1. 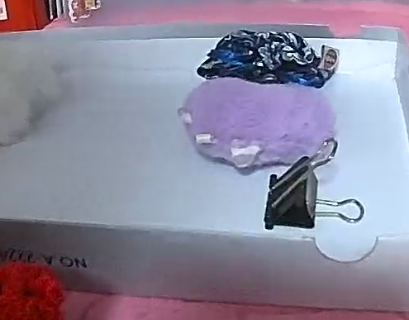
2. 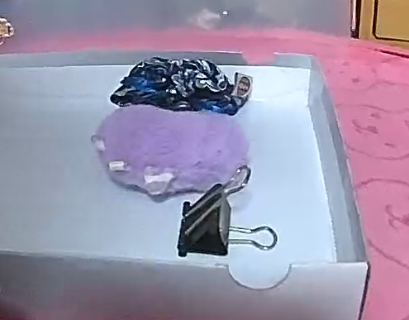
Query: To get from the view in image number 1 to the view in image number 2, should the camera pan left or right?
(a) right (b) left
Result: a
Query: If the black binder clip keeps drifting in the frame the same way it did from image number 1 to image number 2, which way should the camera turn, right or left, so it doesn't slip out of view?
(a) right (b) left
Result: b
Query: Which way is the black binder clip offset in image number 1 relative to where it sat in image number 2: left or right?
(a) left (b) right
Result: b
